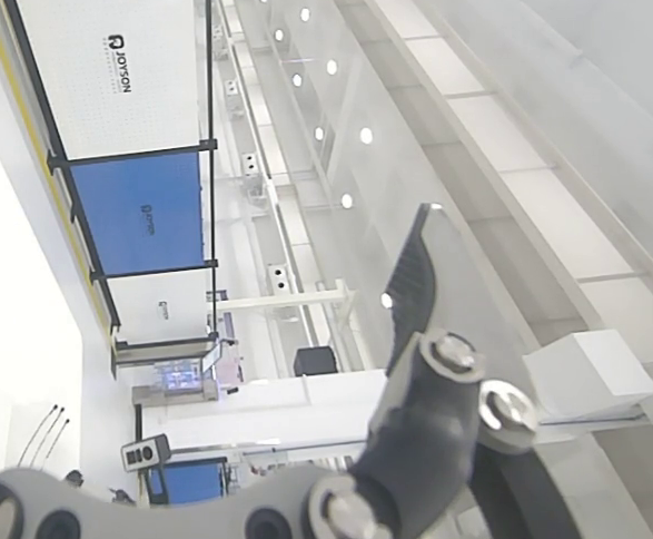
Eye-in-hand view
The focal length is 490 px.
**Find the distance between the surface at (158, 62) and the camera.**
202.6 centimetres.

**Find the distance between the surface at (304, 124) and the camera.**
650.9 centimetres.

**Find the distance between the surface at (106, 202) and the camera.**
244.1 centimetres.

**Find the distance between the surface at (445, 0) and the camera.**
500.3 centimetres.

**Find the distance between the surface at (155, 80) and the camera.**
208.0 centimetres.

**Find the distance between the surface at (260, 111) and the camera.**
631.9 centimetres.

